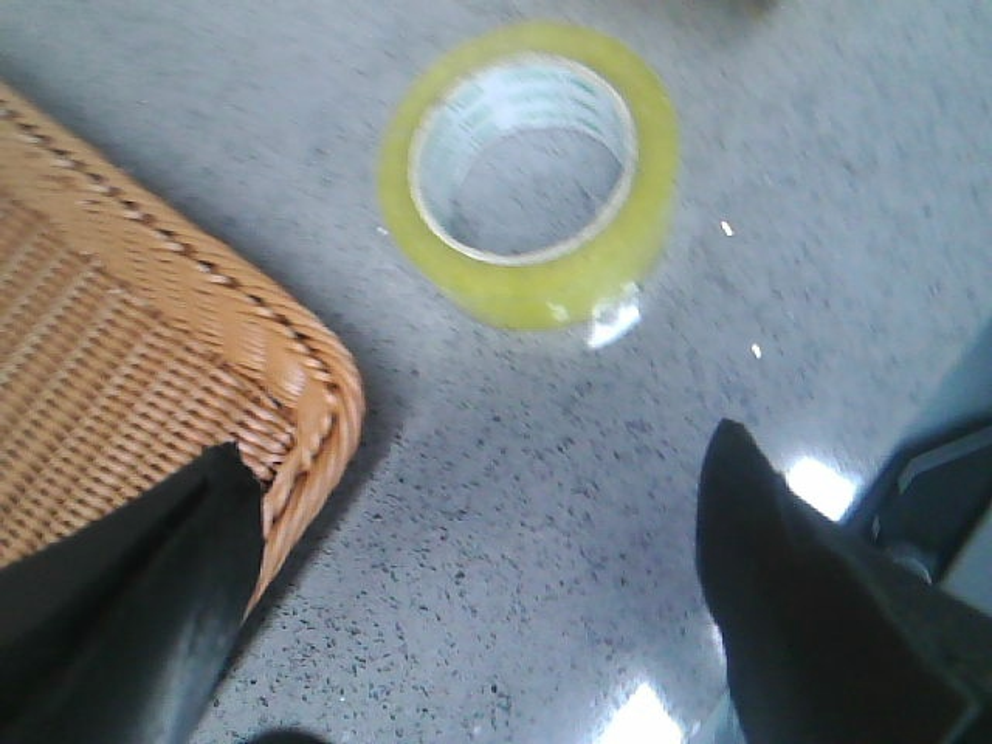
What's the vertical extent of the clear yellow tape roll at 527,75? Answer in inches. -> 1.9 in
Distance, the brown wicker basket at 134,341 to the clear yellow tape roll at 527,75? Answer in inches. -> 7.8 in
